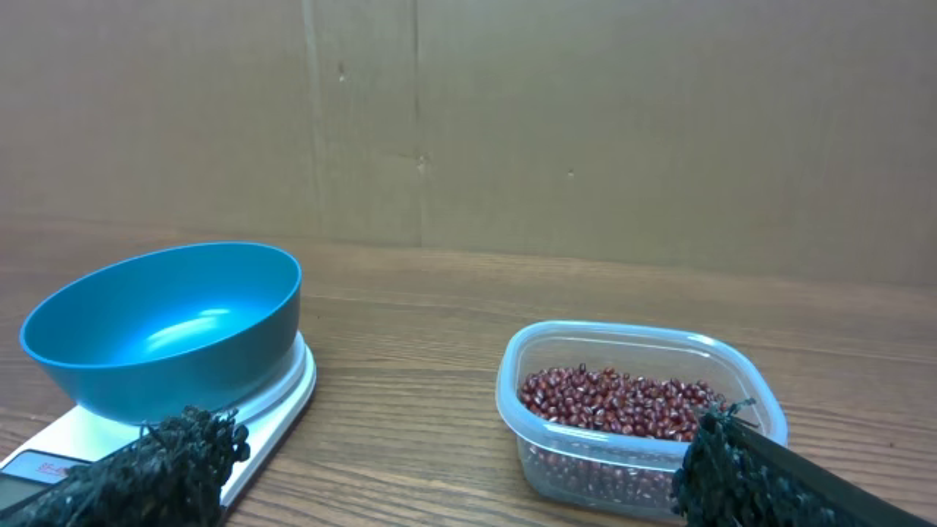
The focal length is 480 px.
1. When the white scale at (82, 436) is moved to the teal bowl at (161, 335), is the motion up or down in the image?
Up.
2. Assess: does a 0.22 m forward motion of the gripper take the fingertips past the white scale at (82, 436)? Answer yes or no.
Yes.
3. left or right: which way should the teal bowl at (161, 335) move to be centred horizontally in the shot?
Right.
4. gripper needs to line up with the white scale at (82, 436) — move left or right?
Left.
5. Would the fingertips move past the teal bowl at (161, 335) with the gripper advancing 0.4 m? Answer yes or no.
Yes.
